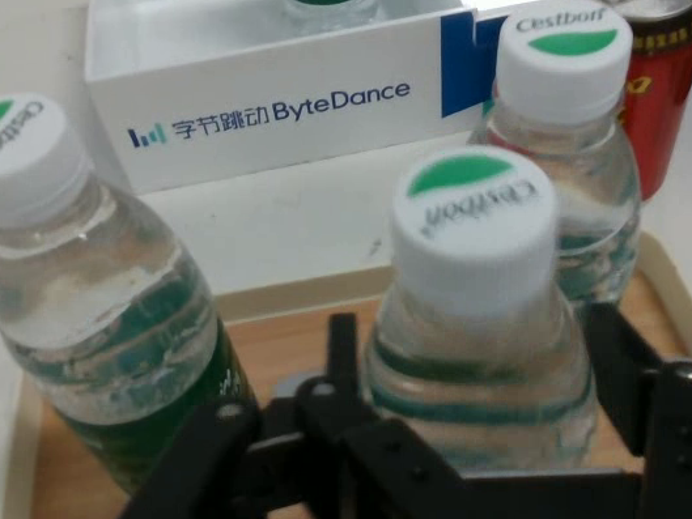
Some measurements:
Operator: Find the distance between the surface at (255, 293) and the camera. A rough figure will do. Tell me briefly.
Robot: 368 mm or so.
Operator: Need to know if the back bottle seen at (80, 300) is further from the camera than the red can seen at (653, 63). Write 1 for yes and 0 for no.
Robot: 0
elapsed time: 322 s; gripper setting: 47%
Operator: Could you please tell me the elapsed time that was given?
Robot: 322 s
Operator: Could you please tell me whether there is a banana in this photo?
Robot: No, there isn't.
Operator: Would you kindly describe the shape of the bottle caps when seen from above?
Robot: The bottle caps are round.
Operator: camera to the surface at (160, 229) distance pls
A rough figure will do. Answer in a sentence.
Robot: The camera is 219 mm from the surface at (160, 229).
Operator: If you measured from the camera, would the surface at (182, 42) or the surface at (11, 473) be closer? Answer in a sentence.
Robot: The surface at (11, 473) is in front.
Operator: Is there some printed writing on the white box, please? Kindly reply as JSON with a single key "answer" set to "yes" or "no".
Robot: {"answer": "yes"}
